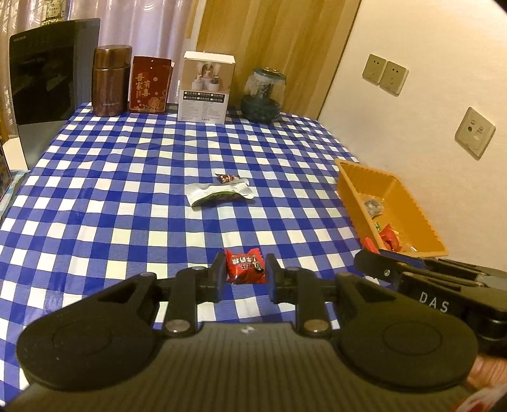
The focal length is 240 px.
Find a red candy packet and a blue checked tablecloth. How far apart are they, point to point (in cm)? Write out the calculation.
Red candy packet: at (246, 265), depth: about 14.1 cm
Blue checked tablecloth: at (127, 190), depth: about 37.2 cm
Offset in the image plane: about 21.3 cm
Depth offset = 37.2 - 14.1 = 23.1 cm
Total distance = sqrt(offset in the image plane^2 + depth offset^2) = sqrt(21.3^2 + 23.1^2) = 31.4 cm
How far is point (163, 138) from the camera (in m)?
0.52
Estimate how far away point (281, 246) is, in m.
0.36
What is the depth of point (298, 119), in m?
0.82
